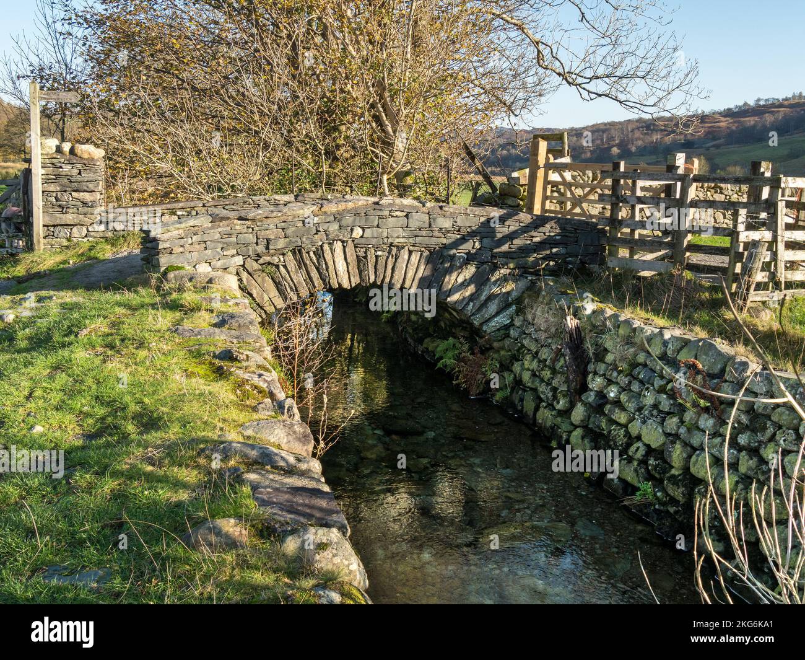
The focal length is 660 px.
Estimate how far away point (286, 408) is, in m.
5.836
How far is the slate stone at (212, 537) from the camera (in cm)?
369.5
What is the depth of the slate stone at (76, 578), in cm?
340.0
